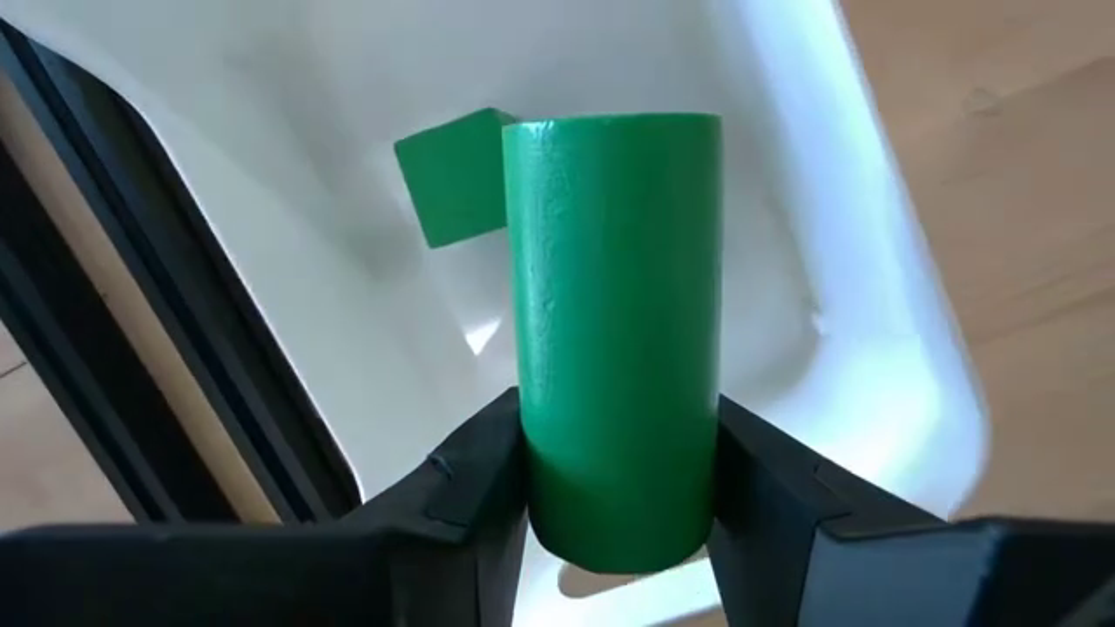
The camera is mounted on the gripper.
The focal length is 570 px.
The matt painted green wooden cylinder sits, compared with the smooth glossy white plastic tray at pixel <276, 86>, to the right in the photo.
the depth move for the matt painted green wooden cylinder to reach the smooth glossy white plastic tray at pixel <276, 86>, relative to the camera, is farther
